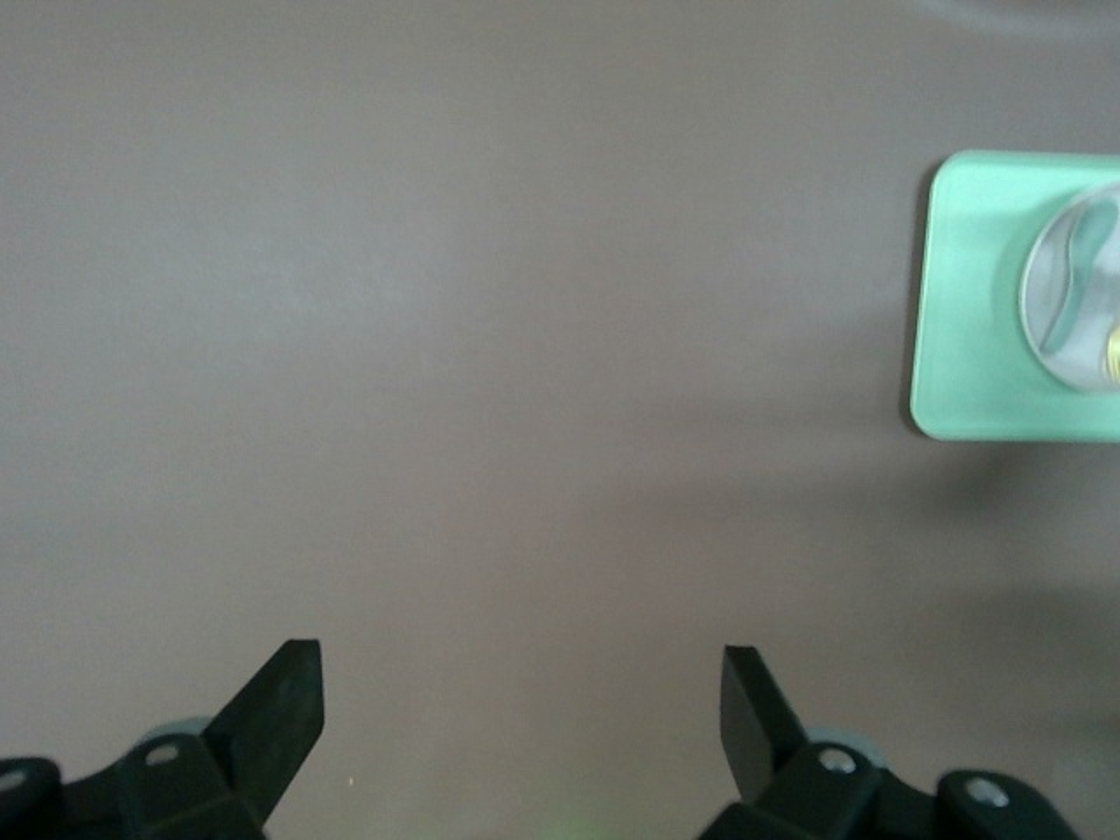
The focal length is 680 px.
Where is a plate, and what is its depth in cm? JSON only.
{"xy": [1061, 263], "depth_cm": 63.0}
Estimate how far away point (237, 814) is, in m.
0.088
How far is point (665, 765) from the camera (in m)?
0.695
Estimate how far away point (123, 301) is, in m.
0.605
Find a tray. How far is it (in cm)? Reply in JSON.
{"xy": [973, 350], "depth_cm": 65.2}
